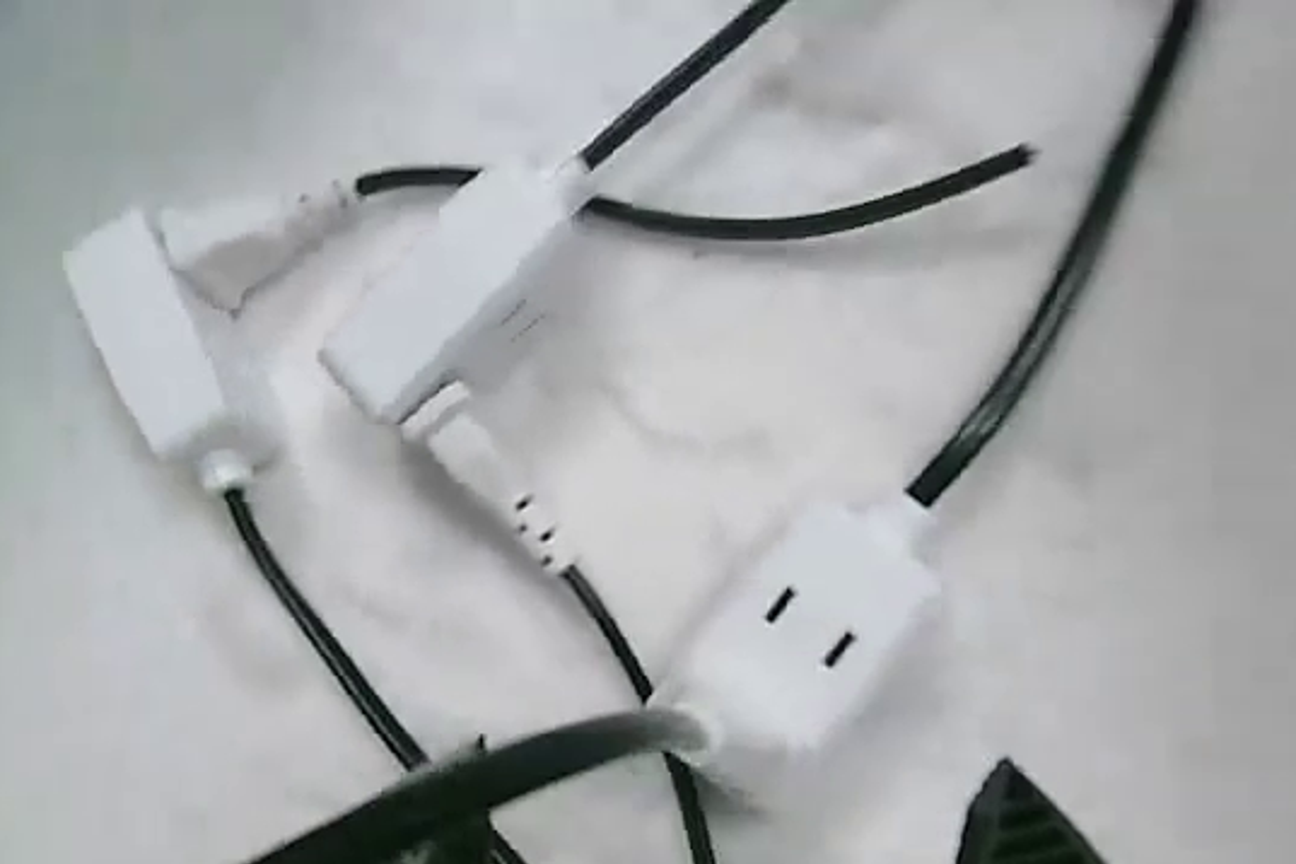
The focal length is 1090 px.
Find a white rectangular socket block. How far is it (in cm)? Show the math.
Position in the image: (462, 295)
Endpoints: (359, 406), (580, 169)
Size in the image = √((580 - 359)² + (406 - 169)²) = 324 px
True size ≈ 5.6 cm
Distance = focal length · true size / size in the image = 1090 · 5.6 / 324 = 18.8 cm
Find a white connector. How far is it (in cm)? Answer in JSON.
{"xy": [804, 633], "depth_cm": 17.8}
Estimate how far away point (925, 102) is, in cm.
17.9
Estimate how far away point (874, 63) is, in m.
0.180
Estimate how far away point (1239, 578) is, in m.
0.170
